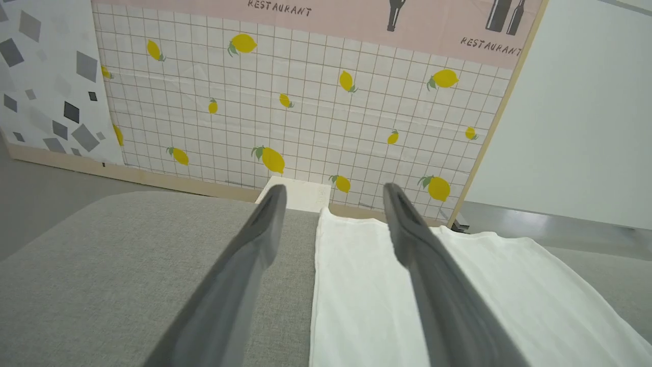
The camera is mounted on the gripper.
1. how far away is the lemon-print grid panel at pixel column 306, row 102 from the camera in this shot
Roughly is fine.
Roughly 79 centimetres.
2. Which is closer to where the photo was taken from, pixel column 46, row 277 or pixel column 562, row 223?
Pixel column 46, row 277.
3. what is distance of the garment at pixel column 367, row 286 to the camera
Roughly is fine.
Roughly 27 centimetres.
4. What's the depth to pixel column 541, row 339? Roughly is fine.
Roughly 23 centimetres.
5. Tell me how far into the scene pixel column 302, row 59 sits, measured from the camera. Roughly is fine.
Roughly 74 centimetres.
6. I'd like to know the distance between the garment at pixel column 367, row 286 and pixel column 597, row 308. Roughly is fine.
Roughly 28 centimetres.
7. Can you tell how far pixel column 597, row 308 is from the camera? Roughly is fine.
Roughly 28 centimetres.
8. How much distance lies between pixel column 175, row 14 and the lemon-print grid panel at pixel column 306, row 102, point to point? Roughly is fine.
Roughly 45 centimetres.
